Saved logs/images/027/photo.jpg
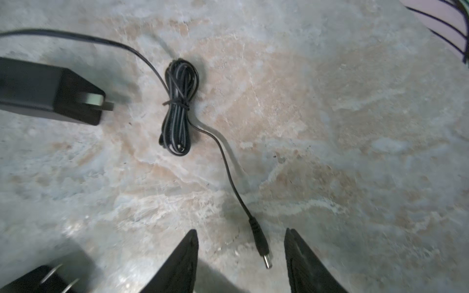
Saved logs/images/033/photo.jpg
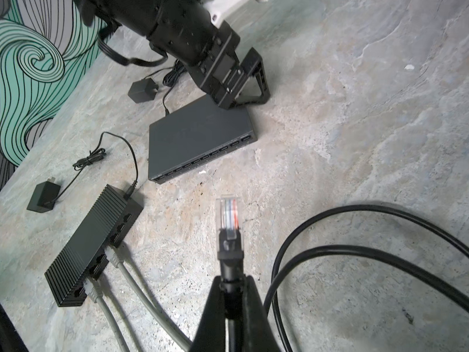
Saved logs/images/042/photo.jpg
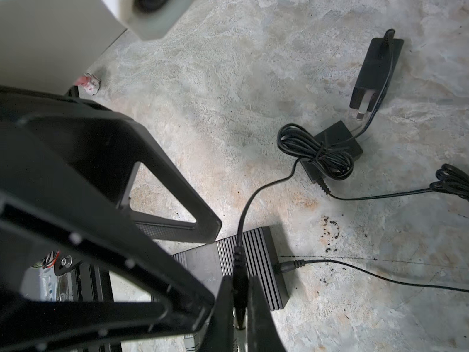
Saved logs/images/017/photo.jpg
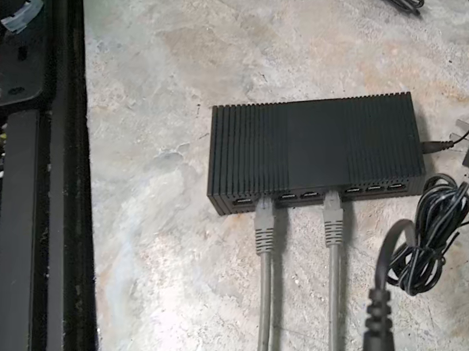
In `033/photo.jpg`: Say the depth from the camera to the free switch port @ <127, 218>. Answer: 0.28 m
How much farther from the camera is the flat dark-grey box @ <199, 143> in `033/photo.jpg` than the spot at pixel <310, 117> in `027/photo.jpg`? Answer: 0.12 m
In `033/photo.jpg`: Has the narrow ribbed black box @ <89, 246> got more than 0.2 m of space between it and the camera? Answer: Yes
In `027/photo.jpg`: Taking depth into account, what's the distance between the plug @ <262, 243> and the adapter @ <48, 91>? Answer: 0.16 m
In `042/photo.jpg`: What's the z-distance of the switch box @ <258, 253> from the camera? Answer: 0.18 m
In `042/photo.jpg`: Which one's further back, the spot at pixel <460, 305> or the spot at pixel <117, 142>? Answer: The spot at pixel <460, 305>
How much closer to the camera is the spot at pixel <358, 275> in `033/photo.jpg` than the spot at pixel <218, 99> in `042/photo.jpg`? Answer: 0.10 m
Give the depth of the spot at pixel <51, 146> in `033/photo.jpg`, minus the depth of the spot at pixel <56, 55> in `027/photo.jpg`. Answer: 0.37 m
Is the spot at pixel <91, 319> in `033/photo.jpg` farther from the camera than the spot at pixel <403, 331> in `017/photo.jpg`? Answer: Yes
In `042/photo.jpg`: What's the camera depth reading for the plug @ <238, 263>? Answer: 0.09 m
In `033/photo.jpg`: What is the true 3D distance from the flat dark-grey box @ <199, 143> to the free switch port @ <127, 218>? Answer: 0.14 m
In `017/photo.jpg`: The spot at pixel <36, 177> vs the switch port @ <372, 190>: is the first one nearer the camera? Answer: No
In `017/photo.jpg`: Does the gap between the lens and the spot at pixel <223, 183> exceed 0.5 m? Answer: No
